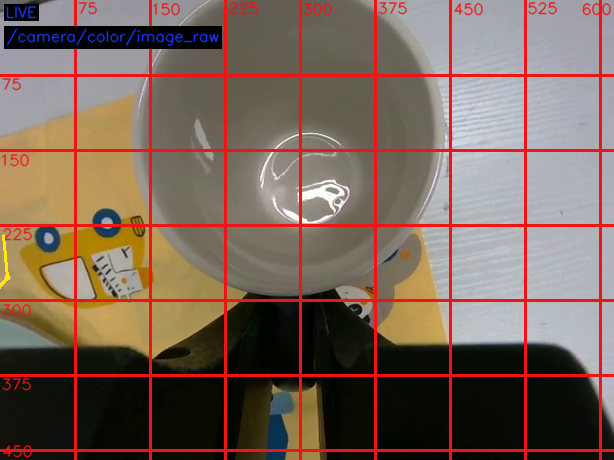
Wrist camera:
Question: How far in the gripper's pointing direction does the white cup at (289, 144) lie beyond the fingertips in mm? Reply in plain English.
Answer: Close to 32 mm.

